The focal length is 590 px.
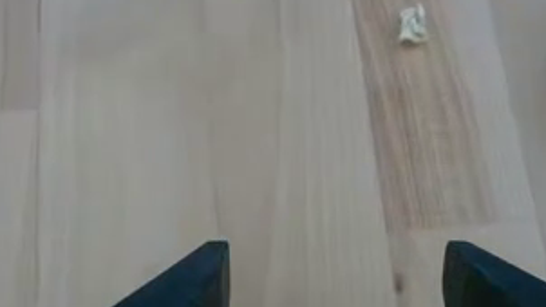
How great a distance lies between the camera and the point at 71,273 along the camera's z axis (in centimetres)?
15.1

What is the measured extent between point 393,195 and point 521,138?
0.155 ft

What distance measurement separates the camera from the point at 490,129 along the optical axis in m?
0.180

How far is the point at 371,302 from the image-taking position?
0.159 meters

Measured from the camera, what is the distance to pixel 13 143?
16.0cm

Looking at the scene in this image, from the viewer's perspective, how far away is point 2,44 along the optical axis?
16.8 cm

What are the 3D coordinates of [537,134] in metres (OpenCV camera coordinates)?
(0.083, -0.006, 0.182)

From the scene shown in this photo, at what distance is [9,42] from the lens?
0.551 feet

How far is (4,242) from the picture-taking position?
0.497 ft

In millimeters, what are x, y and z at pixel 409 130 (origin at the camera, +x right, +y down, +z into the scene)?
(41, -7, 176)

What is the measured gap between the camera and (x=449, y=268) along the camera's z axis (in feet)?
0.336

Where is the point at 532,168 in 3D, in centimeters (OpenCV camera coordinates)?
(8.0, 0.5, 17.8)

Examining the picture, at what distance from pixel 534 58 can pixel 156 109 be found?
0.402 ft

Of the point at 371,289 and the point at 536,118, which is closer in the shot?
the point at 371,289

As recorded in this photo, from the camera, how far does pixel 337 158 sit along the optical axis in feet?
0.560

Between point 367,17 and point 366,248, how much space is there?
0.242ft

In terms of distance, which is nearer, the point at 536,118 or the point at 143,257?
the point at 143,257

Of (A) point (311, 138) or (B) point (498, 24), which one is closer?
(A) point (311, 138)

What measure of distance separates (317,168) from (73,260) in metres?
0.071

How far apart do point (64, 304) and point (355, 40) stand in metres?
0.113

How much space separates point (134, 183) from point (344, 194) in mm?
59
